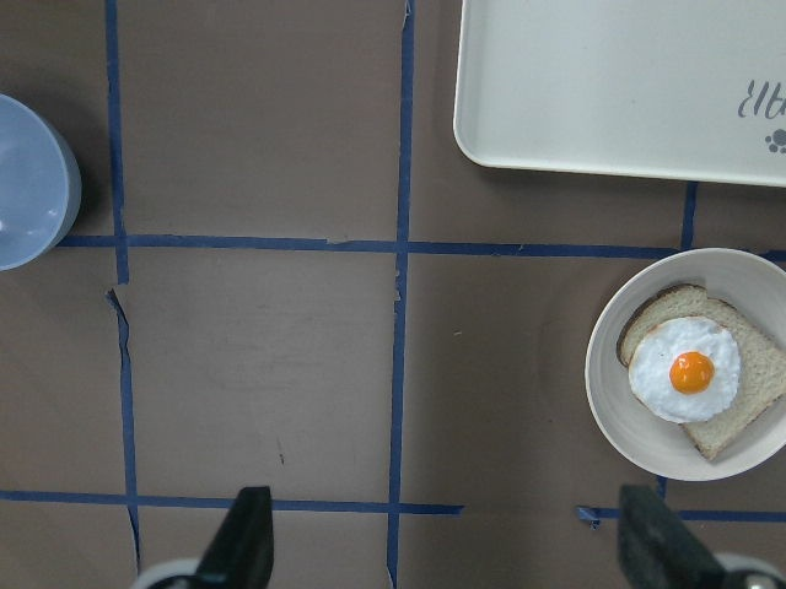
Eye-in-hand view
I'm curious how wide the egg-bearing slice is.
About 3.6 inches

